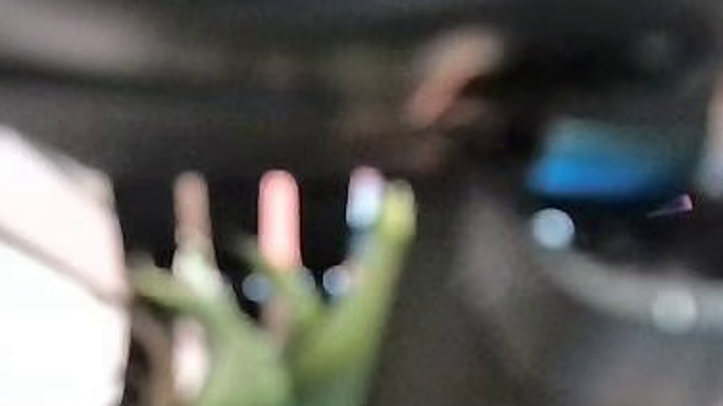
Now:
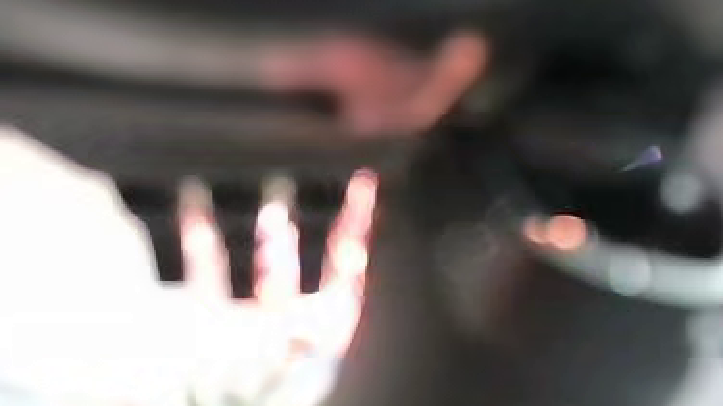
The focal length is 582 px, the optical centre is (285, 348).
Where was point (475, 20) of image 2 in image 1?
on the gripper
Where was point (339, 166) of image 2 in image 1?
on the gripper
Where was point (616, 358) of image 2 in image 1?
on the gripper
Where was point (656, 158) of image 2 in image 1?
on the gripper
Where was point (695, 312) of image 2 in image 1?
on the gripper
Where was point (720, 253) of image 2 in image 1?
on the gripper
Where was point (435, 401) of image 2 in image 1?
on the gripper
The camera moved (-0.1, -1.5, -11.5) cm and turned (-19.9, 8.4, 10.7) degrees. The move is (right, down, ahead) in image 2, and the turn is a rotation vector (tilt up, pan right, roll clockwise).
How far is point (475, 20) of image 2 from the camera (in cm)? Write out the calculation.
Match in image 1: it moves with the camera, so can't triangulate
Estimated depth ≈ 4.5 cm
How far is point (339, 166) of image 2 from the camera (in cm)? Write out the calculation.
Match in image 1: it moves with the camera, so can't triangulate
Estimated depth ≈ 7.3 cm
